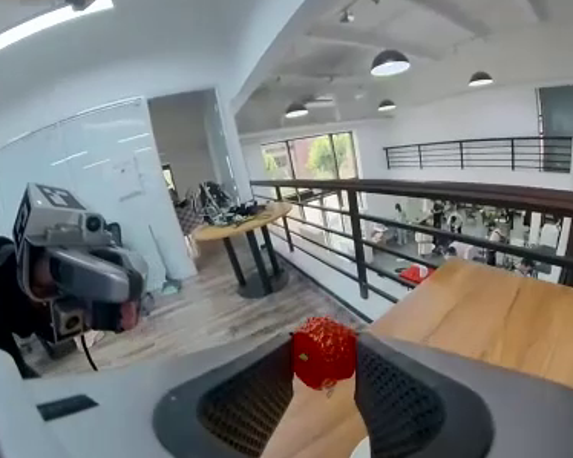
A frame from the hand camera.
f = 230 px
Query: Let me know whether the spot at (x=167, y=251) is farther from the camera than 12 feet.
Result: No.
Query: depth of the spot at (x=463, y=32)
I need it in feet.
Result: 9.1 feet.
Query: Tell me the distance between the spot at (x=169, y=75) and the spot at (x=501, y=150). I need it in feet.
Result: 20.4 feet.
